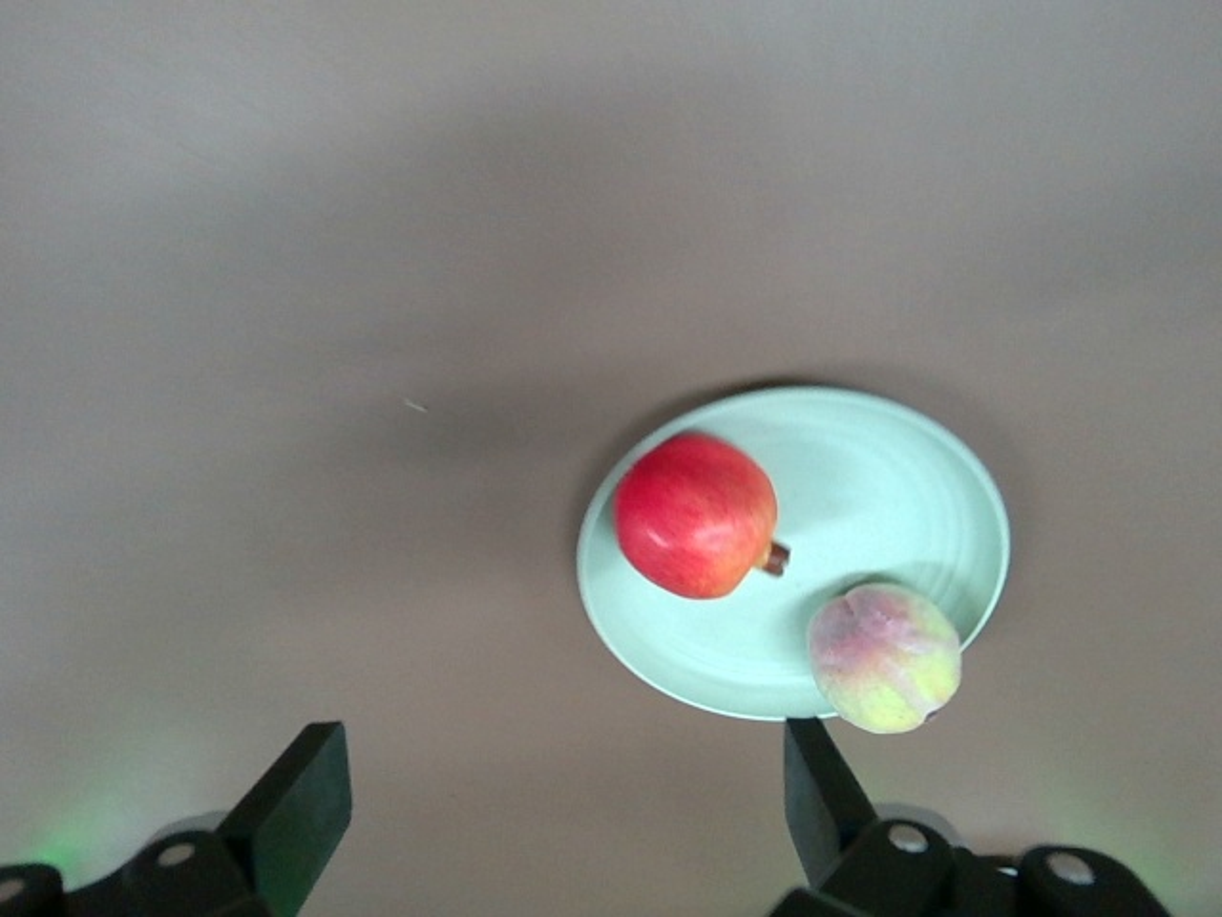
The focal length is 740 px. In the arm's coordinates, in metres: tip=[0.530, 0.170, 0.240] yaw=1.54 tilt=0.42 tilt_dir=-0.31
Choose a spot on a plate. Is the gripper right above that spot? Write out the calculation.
Plate: at (900, 478)
Where the gripper would land: (644, 347)
Gap right in the image ≈ 0.133 m
Gap up in the image ≈ -0.065 m
Image right, in the arm's axes = (cos(yaw), sin(yaw)) = (cos(1.54), sin(1.54)) = (0.031, 1.000)
Image up, in the arm's axes = (-sin(yaw), cos(yaw)) = (-1.000, 0.031)
Move = gap right × image right + gap up × image up = 0.133 × (0.031, 1.000) + (-0.065) × (-1.000, 0.031) = (0.069, 0.131) m
Goal = tip + move = (0.530, 0.170) + (0.069, 0.131) = (0.599, 0.301) m
Length of the move = √(0.069² + 0.131²) = 0.148 m
Lined up (within 0.02 m)? 0.148 ≥ 0.02, so no
